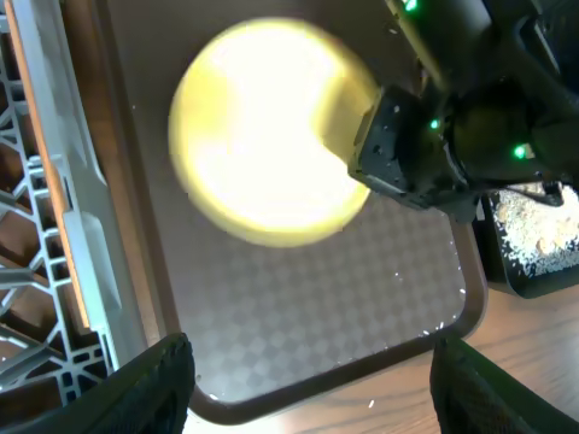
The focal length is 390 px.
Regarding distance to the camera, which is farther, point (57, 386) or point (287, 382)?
point (287, 382)

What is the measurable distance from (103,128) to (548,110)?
0.297 m

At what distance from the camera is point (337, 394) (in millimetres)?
340

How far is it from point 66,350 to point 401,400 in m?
0.280

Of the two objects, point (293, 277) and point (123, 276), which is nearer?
point (123, 276)

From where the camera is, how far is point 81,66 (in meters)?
0.312

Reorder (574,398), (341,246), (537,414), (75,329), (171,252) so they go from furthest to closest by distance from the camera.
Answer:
(574,398) → (341,246) → (171,252) → (75,329) → (537,414)

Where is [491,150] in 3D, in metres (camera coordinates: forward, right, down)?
(0.177, 0.094, -0.031)

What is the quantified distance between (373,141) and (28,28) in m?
0.207

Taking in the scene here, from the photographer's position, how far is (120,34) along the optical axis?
327 mm

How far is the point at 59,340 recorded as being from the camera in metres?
0.279

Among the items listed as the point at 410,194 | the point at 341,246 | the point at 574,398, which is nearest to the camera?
the point at 410,194

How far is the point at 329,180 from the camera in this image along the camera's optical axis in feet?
0.967

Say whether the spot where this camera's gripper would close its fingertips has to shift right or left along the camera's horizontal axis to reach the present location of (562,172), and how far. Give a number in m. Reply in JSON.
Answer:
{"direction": "right", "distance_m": 0.108}

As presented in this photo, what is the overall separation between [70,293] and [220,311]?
108mm

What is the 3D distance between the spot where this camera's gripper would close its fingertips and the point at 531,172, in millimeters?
137

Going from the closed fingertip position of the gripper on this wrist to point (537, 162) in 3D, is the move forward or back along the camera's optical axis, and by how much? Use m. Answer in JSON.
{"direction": "forward", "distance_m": 0.066}

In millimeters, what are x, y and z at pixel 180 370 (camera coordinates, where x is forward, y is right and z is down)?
(94, -26, 37)

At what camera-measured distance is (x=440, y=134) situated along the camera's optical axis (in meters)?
0.208

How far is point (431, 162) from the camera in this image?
22.2 cm

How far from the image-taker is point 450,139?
20.3 cm

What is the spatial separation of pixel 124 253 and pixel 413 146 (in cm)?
22.4

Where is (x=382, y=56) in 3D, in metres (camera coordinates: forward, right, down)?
(0.392, 0.095, -0.163)

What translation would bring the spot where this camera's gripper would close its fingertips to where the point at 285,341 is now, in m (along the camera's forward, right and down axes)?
(0.236, -0.007, 0.072)

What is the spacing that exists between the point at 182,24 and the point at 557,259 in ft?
1.490

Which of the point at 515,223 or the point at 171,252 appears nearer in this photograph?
the point at 171,252

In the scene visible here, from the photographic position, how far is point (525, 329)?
0.403 meters
